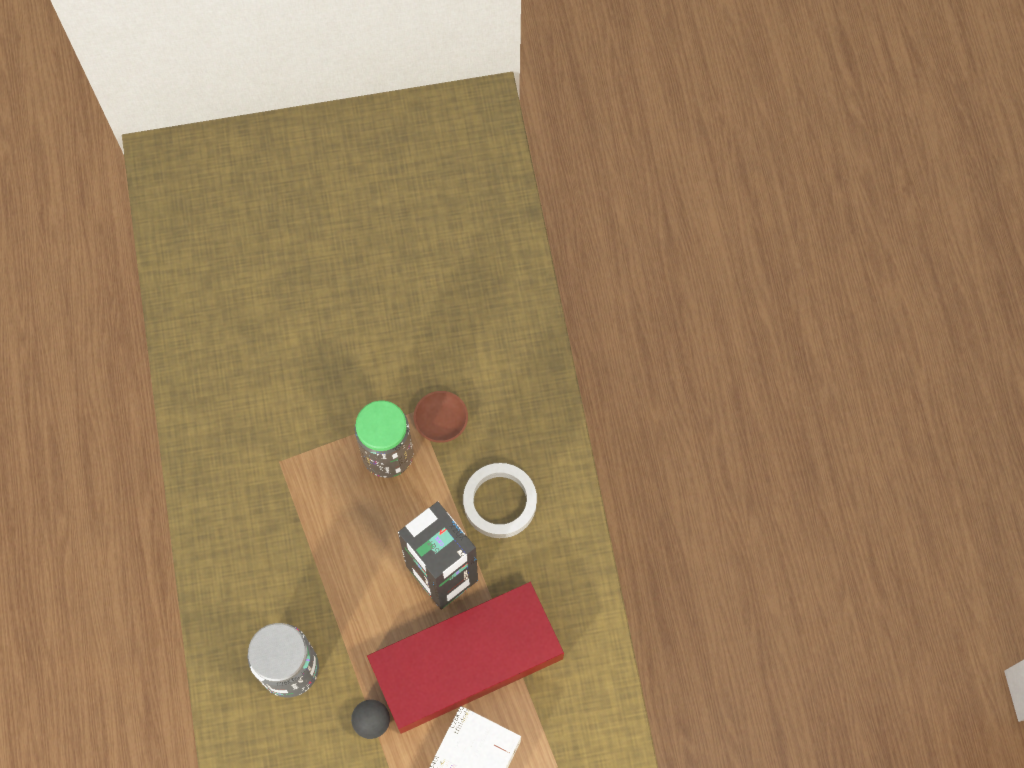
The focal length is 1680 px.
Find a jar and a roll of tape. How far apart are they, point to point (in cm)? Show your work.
Jar: pixel (384, 439), depth ≈ 225.6 cm
Roll of tape: pixel (506, 473), depth ≈ 236.7 cm
Gap in the image plane ≈ 17.2 cm
Depth gap = 236.7 - 225.6 = 11.1 cm
Straight-line distance = √(gap in the image plane² + depth gap²) = √(17.2² + 11.1²) = 20.5 cm
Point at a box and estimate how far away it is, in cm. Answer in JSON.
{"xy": [439, 555], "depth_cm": 214.3}
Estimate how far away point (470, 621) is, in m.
2.268
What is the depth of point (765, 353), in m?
3.409
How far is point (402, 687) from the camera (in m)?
2.239
